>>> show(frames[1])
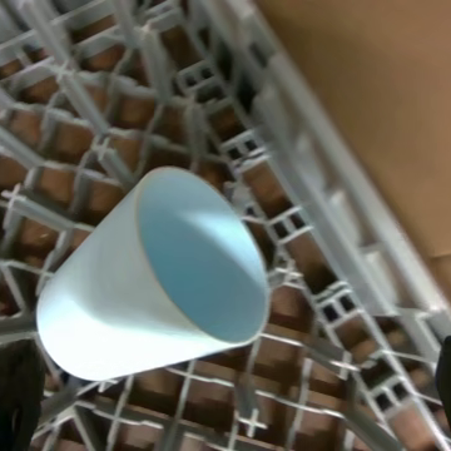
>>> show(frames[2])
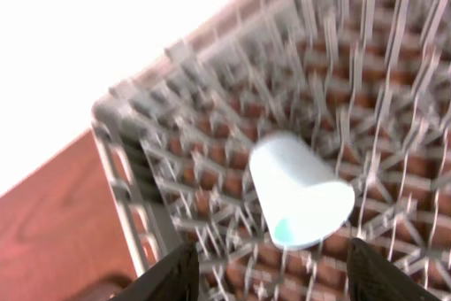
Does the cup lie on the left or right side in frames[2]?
right

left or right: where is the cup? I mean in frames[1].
left

